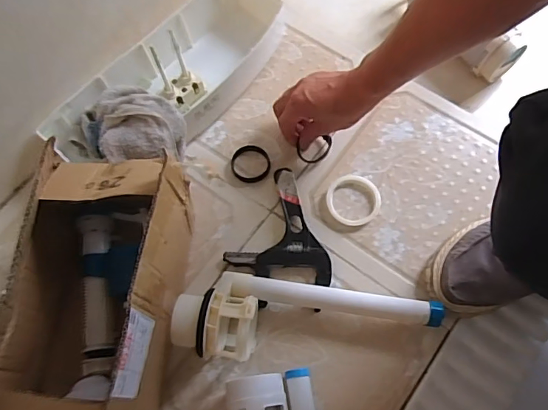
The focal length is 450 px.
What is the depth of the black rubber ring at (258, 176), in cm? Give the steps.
Endpoints: (230, 164), (271, 164)
Actual size ≈ 5.8 cm
Apparent size = 271 - 230 = 41 px
Depth = focal length * actual size / apparent size = 450 * 5.8 / 41 = 63.7 cm
